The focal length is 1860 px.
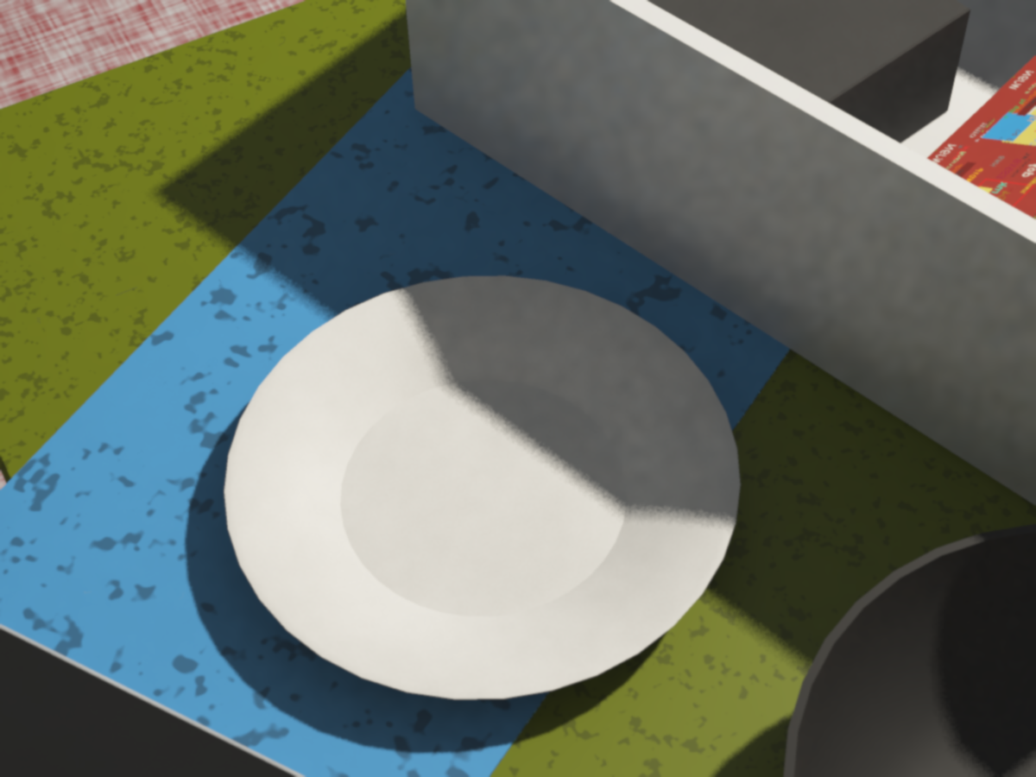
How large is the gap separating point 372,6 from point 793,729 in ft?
1.385

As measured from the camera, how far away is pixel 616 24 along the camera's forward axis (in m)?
0.665

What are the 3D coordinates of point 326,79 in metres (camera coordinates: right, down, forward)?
(-0.084, -0.135, 0.812)

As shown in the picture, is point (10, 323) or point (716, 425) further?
point (10, 323)

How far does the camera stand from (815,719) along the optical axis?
22.59 inches

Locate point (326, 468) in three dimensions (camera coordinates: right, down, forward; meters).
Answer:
(-0.070, 0.029, 0.676)

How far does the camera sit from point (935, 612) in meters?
0.605

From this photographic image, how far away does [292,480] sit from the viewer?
0.667 metres

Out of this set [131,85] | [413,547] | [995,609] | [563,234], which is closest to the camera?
[995,609]

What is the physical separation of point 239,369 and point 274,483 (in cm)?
6.7

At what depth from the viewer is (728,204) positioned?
0.685m

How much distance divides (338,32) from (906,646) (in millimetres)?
392

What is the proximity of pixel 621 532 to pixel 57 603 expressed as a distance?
0.200 m

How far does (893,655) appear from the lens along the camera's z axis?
23.62 inches

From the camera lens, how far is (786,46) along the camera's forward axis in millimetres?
730

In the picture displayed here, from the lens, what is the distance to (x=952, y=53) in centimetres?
75.6

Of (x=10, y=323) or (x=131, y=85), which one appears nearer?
(x=10, y=323)

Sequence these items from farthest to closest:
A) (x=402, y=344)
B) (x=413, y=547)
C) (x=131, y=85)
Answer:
(x=131, y=85), (x=402, y=344), (x=413, y=547)

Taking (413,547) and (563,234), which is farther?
(563,234)

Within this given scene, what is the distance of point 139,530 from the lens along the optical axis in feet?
2.195

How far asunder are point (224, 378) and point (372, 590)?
0.384 ft

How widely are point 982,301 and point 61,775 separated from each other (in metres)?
0.340

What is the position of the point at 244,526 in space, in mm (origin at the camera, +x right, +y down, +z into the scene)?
(-95, 48, 648)
